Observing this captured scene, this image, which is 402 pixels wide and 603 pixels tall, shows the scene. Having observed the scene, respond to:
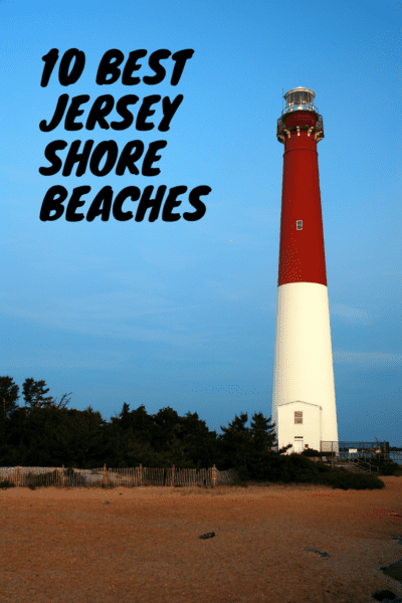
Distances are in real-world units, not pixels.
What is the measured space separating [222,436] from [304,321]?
9133 mm

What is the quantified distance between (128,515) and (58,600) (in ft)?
31.2

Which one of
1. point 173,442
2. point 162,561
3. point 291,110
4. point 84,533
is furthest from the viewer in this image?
point 291,110

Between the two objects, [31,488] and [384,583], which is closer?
[384,583]

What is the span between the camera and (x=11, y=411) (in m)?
39.2

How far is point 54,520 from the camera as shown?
16.7m

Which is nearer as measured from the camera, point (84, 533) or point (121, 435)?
point (84, 533)

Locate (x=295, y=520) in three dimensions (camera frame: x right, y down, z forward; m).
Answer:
(3.16, 7.28, 17.72)

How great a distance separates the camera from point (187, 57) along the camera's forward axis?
42.8 ft

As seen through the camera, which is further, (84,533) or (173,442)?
(173,442)

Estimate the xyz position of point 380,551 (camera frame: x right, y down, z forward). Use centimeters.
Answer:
(450, 627, 1334)

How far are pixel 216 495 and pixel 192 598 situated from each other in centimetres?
1537

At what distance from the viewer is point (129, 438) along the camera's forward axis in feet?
103

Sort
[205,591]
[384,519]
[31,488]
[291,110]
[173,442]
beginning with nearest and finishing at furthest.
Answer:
1. [205,591]
2. [384,519]
3. [31,488]
4. [173,442]
5. [291,110]

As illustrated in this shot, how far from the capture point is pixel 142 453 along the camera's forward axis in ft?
94.5

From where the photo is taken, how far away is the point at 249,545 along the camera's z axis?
13.6m

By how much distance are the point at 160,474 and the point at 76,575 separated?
56.0 feet

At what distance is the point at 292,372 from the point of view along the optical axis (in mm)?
34281

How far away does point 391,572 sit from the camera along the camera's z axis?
36.6ft

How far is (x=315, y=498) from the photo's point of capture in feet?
77.5

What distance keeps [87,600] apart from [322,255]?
95.8ft

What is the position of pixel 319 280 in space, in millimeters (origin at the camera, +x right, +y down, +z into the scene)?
(7737, -1350, 34844)

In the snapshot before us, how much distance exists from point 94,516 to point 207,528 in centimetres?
411
